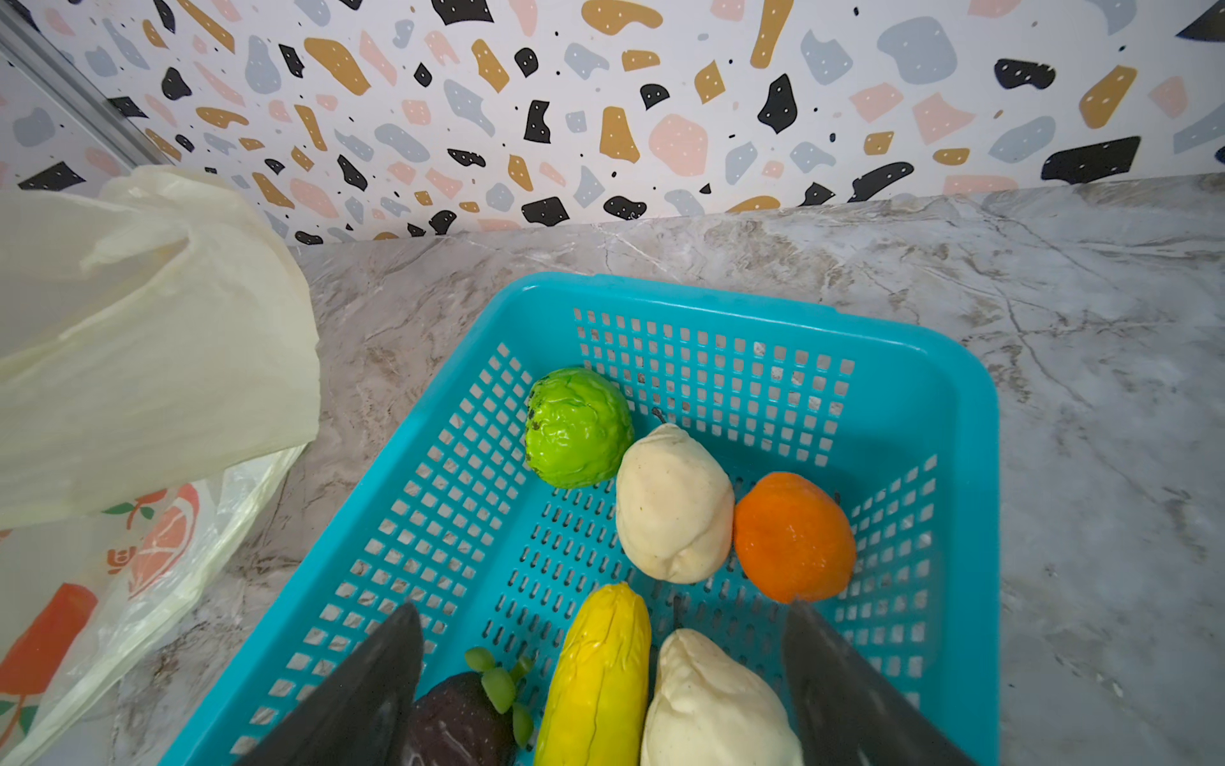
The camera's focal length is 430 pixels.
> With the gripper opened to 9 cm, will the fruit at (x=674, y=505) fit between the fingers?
yes
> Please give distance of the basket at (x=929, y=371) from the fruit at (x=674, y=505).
12.7 cm
